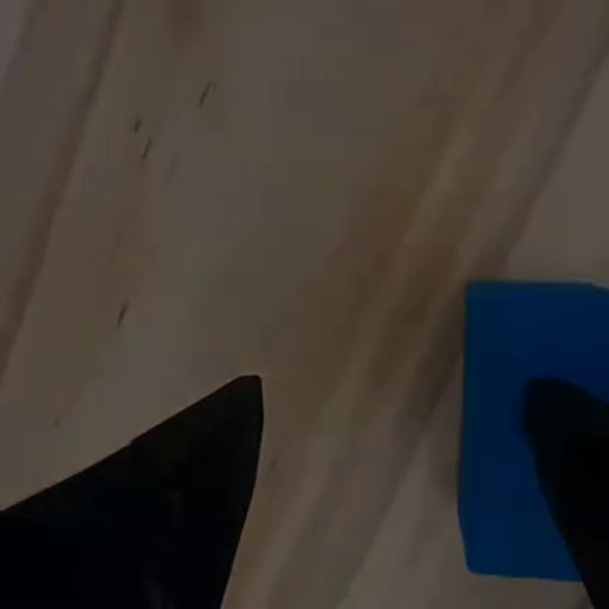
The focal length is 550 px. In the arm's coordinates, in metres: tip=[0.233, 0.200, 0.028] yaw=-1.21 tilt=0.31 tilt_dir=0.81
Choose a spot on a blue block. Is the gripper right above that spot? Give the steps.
Blue block: at (498, 423)
Going straight down, the gripper lands at: (409, 377)
Offset right in the image ≈ 0.019 m
Offset up in the image ≈ -0.004 m
Image right, in the arm's axes = (cos(yaw), sin(yaw)) = (cos(-1.21), sin(-1.21)) = (0.353, -0.936)
Image up, in the arm's axes = (-sin(yaw), cos(yaw)) = (0.936, 0.353)
Move = offset right × image right + offset up × image up = 0.019 × (0.353, -0.936) + (-0.004) × (0.936, 0.353) = (0.003, -0.019) m
Goal = tip + move = (0.233, 0.200) + (0.003, -0.019) = (0.236, 0.181) m
Distance to move = √(0.003² + (-0.019)²) = 0.019 m
Lined up (within 0.02 m)? 0.019 < 0.02, so yes
